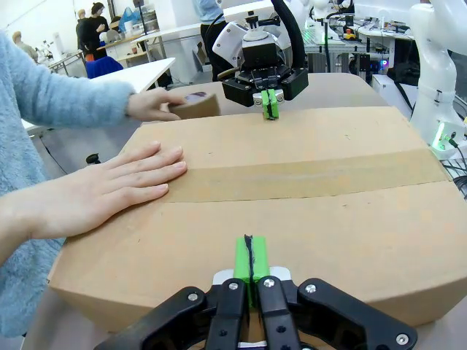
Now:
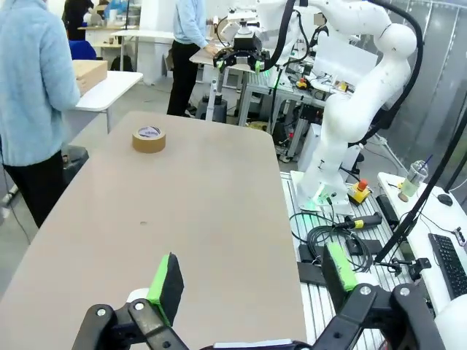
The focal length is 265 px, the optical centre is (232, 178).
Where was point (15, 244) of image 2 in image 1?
hidden
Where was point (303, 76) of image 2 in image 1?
[348, 28]
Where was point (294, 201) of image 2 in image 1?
hidden
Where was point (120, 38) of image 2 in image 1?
[142, 44]
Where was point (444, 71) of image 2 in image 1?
out of view
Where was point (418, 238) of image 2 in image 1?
out of view
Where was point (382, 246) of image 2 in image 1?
out of view
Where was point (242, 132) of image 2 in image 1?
[322, 78]
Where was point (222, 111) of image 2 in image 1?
hidden
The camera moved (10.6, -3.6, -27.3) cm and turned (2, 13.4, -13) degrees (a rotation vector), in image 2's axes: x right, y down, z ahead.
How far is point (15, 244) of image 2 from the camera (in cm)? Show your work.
Match in image 1: hidden, so can't triangulate
Depth by eye: about 125.5 cm
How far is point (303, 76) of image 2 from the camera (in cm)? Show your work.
Match in image 1: (348, 28)
Lens distortion: too large to triangulate
Depth by eye: about 252.9 cm
